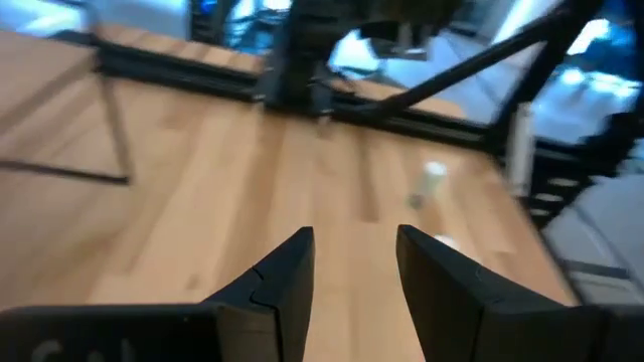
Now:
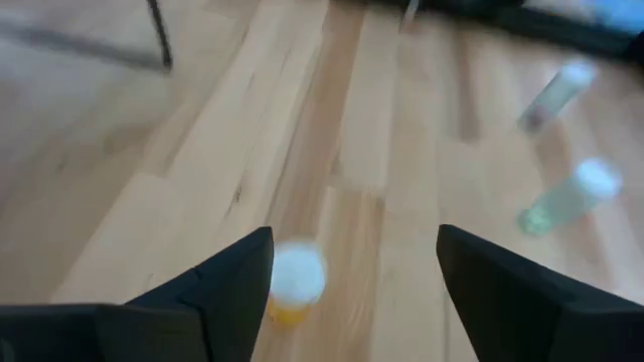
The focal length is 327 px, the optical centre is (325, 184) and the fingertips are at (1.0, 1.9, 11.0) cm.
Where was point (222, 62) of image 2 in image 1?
[175, 172]
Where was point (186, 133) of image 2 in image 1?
[147, 236]
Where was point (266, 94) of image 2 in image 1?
[211, 198]
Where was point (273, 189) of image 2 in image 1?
[220, 277]
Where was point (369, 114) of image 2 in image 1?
[294, 208]
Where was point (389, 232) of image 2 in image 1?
[317, 305]
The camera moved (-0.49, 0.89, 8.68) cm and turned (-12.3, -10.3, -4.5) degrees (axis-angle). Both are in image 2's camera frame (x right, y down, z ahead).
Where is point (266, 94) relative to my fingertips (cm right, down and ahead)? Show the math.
Same point in image 1: (211, 198)
Lens distortion: small
With the camera's turn undone = (211, 198) rotated by (12.3, 10.3, 4.5) degrees = (275, 122)
Shift in y = 122 - 94 = 28 px
Pixels from centre = 122 - 184 = -62 px
Depth = (focal length × move down - pixels from centre × move ahead) / shift = (327 × 0.89 - (-62) × 8.68) / 28 = (291.03 - (-538.16)) / 28 = 829.19 / 28 = 29.6 cm
Right of the camera = (x - centre x) × depth / focal length = (266 - 325) × 29.6 / 327 = -5.3 cm
Down from the camera = (y - centre y) × depth / focal length = (94 - 184) × 29.6 / 327 = -8.1 cm
Offset = (right, down, depth) - fingertips = (-5.3, -8.1, 29.6) - (1.0, 1.9, 11.0) = (-6.3, -10.0, 18.6) cm
Would the fingertips close on that exact spot? no
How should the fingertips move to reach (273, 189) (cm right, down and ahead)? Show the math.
Same point in image 1: (220, 277)
Lens distortion: small, but the point shifts too little to triangulate reliably
Depth by eye ≈ 23.5 cm
Right of the camera = (x - centre x) × depth / focal length = (273 - 325) × 23.5 / 327 = -3.7 cm
Down from the camera = (y - centre y) × depth / focal length = (189 - 184) × 23.5 / 327 = 0.4 cm
Offset = (right, down, depth) - fingertips = (-3.7, 0.4, 23.5) - (1.0, 1.9, 11.0) = (-4.7, -1.5, 12.5) cm
Would the fingertips close on that exact spot? no
